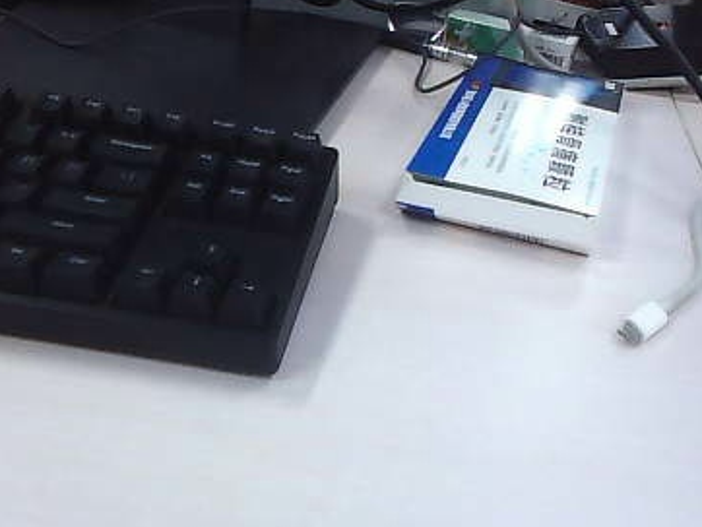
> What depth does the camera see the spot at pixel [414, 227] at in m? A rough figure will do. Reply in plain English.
The distance from the camera to the spot at pixel [414, 227] is 0.43 m.
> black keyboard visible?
yes
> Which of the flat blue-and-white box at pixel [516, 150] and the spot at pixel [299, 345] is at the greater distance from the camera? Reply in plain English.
In terms of distance to the camera, between the flat blue-and-white box at pixel [516, 150] and the spot at pixel [299, 345] the larger belongs to the flat blue-and-white box at pixel [516, 150].
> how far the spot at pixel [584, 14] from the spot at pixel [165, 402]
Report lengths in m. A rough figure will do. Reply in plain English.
The distance of the spot at pixel [584, 14] from the spot at pixel [165, 402] is about 0.46 m.
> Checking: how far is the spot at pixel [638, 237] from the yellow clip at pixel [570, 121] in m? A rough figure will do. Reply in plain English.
I can't answer that: there isn't a yellow clip in the photo.
